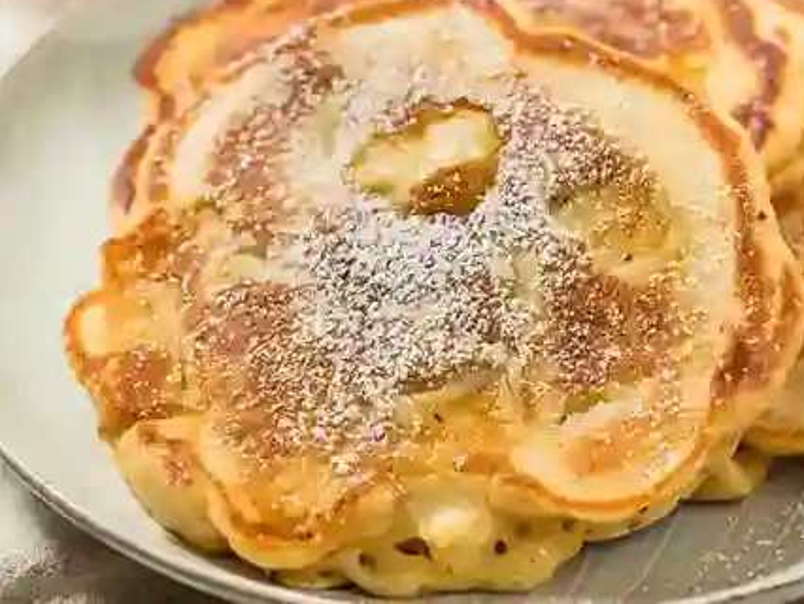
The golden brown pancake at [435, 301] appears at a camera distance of 0.410 metres.
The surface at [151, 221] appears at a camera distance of 0.437 metres.
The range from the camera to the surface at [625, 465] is 0.388 metres.
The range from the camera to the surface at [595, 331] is 0.405 metres.
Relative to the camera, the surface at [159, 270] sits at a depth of 0.429 metres.
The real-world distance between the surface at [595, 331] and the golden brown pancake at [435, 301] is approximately 0.028 metres.
